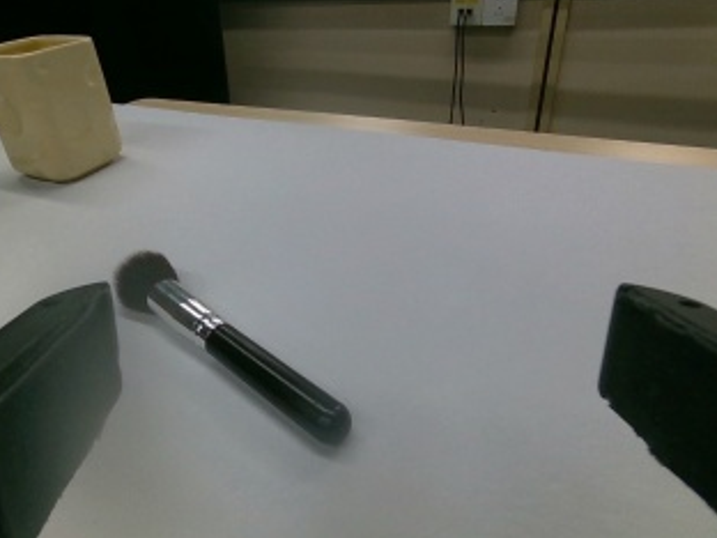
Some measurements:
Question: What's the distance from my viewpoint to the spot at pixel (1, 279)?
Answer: Around 29.7 cm.

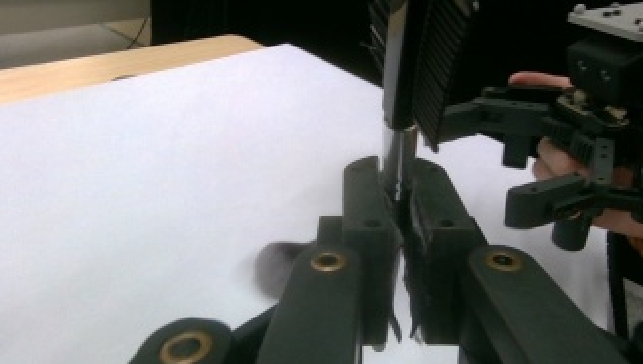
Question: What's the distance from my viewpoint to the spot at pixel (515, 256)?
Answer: Around 7.0 cm.

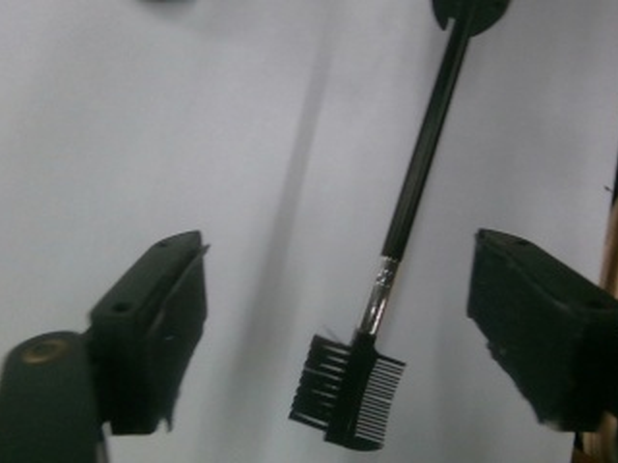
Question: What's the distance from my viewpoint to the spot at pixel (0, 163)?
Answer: Around 15.6 cm.

